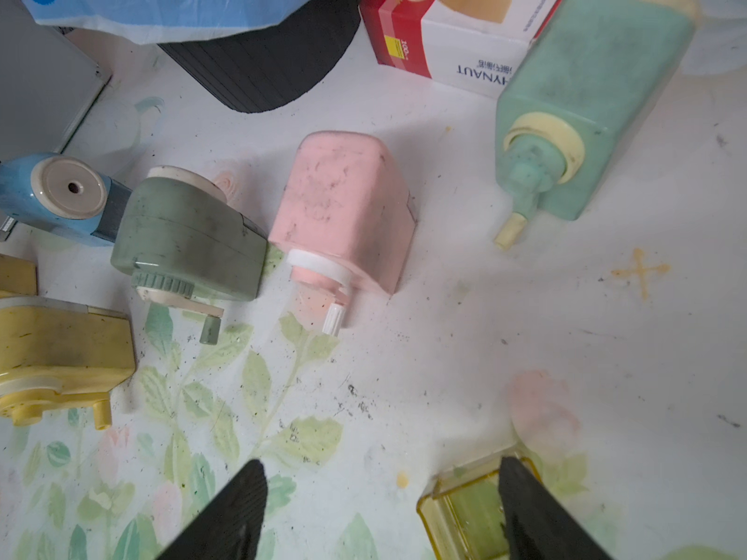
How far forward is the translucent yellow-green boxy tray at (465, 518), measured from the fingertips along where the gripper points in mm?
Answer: The translucent yellow-green boxy tray at (465, 518): 39 mm.
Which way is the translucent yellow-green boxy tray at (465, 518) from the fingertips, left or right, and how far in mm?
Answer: My estimate is 45 mm to the right.
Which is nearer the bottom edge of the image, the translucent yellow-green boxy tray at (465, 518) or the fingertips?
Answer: The translucent yellow-green boxy tray at (465, 518) is closer to the bottom edge than the fingertips.
